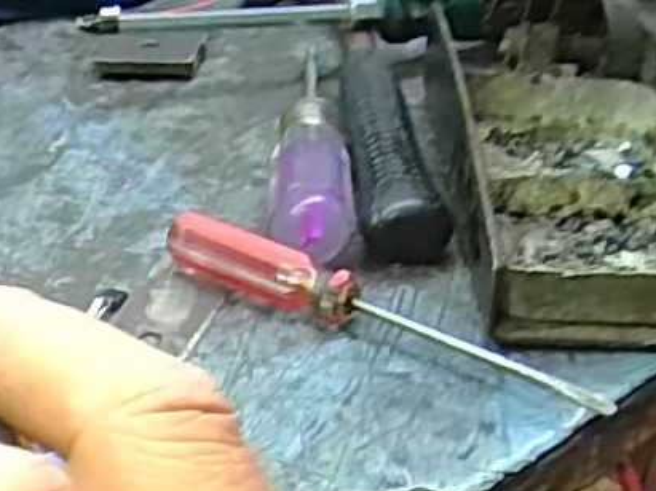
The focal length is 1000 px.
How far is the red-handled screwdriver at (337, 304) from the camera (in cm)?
24.6
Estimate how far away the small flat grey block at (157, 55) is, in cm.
41.0
